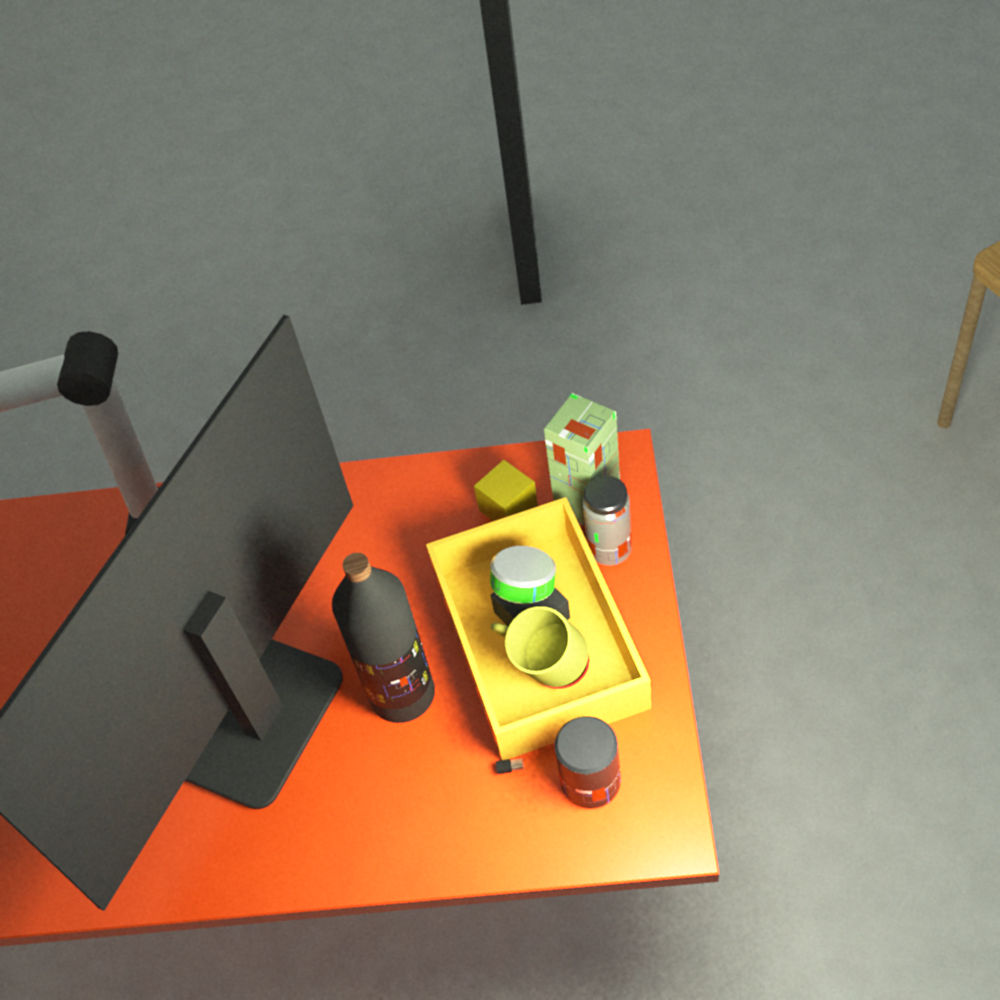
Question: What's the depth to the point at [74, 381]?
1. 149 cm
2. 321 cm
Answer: 1

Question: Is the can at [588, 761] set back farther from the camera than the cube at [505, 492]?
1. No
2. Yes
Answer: 1

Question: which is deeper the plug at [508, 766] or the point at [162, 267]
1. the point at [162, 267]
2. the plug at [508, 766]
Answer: 1

